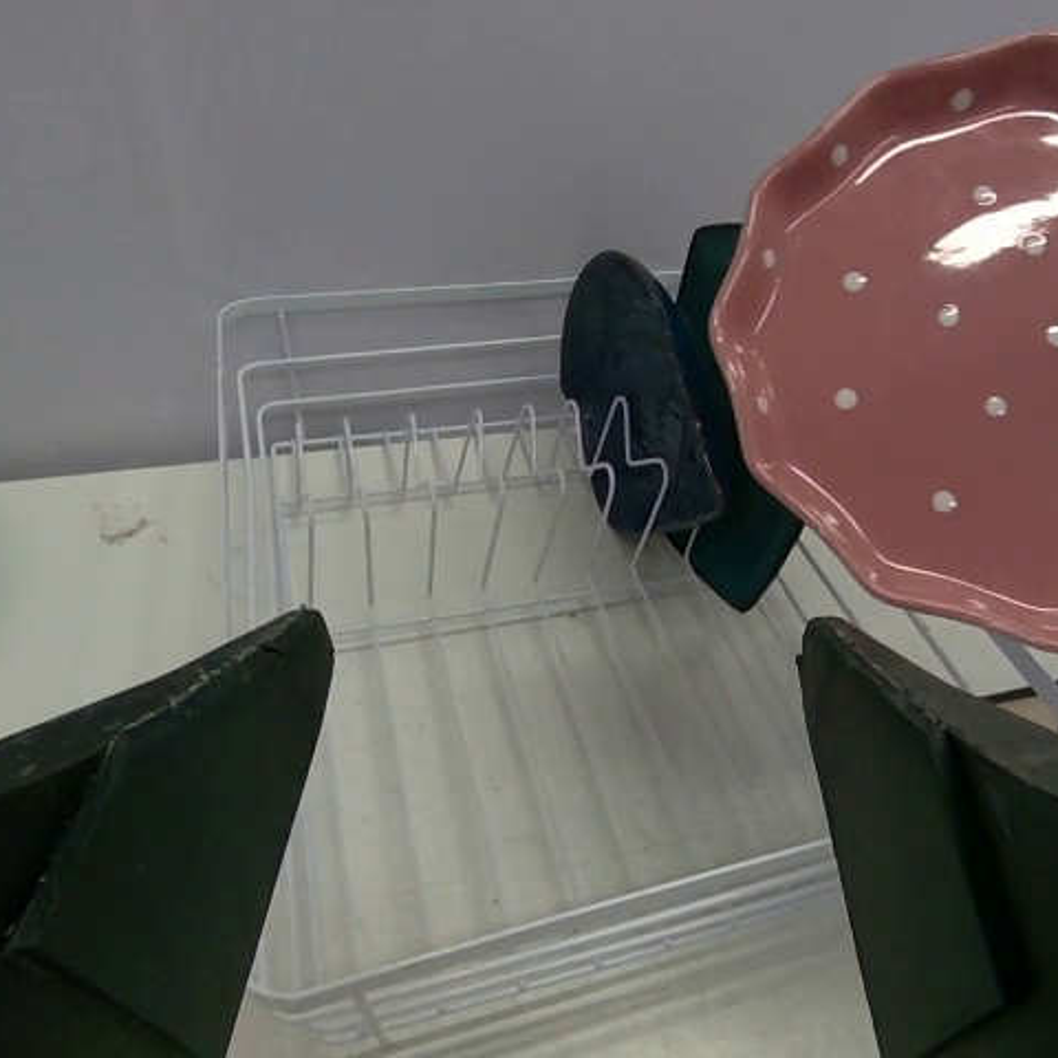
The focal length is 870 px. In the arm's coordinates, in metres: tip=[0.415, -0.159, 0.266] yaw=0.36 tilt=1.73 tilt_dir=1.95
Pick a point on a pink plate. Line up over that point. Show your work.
Pink plate: pixel (1012, 325)
Where the gripper would land: below the picture
Offset right in the picture ≈ 0.137 m
Offset up in the picture ≈ 0.144 m
Picture right, in the arm's axes = (cos(yaw), sin(yaw)) = (cos(0.36), sin(0.36)) = (0.936, 0.352)
Picture up, in the arm's axes = (-sin(yaw), cos(yaw)) = (-0.352, 0.936)
Move = offset right × picture right + offset up × picture up = 0.137 × (0.936, 0.352) + 0.144 × (-0.352, 0.936) = (0.078, 0.183) m
Target = tip + move = (0.415, -0.159) + (0.078, 0.183) = (0.493, 0.024) m
Distance to move = √(0.078² + 0.183²) = 0.199 m
Lined up before moving (within 0.02 m)? 0.199 ≥ 0.02, so no
